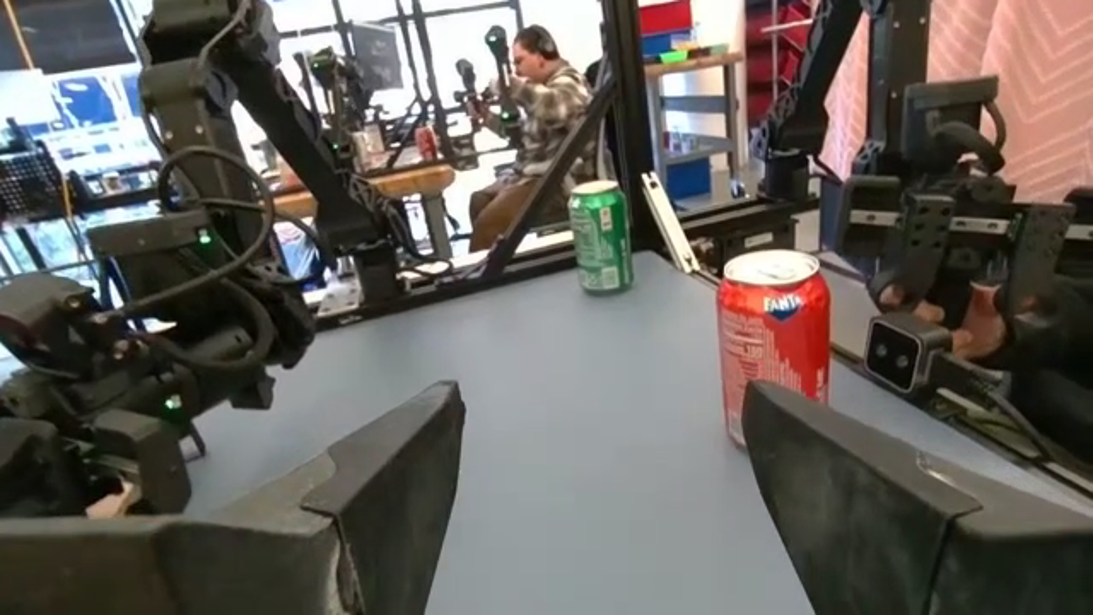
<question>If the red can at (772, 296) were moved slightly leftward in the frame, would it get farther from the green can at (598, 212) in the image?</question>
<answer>no</answer>
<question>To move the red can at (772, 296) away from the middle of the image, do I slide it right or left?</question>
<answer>right</answer>
